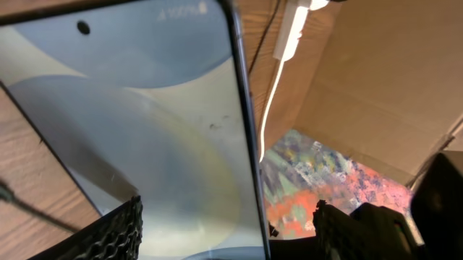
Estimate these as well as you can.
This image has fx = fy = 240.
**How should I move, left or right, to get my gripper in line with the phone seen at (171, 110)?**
Easy: left.

